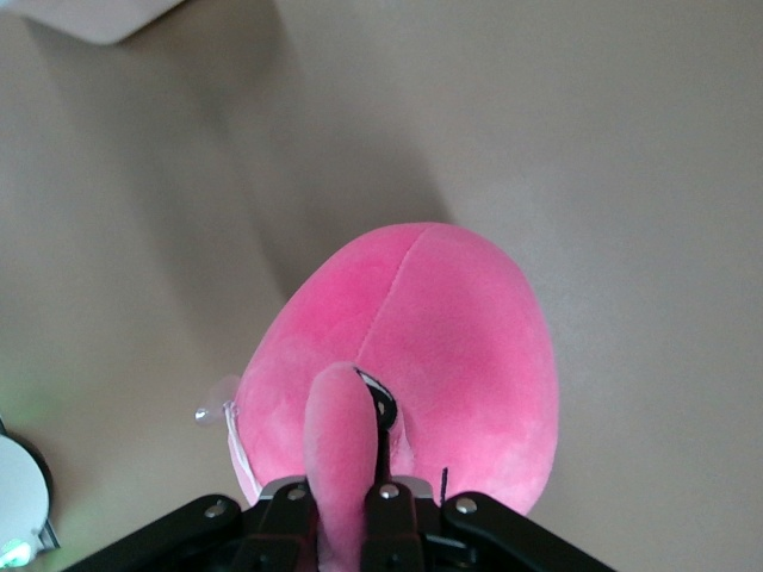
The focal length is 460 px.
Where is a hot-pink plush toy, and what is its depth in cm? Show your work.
Position in the image: (422, 306)
Opposite edges: (230, 446), (548, 338)
Size in the image = sqrt((548 - 230)**2 + (446 - 338)**2) = 336 px
Actual size ~ 14.4 cm
Distance from the camera = focal length * actual size / size in the image = 460 * 14.4 / 336 = 19.7 cm
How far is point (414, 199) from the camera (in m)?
0.447
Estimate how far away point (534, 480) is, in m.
0.188
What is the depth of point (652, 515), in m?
0.441
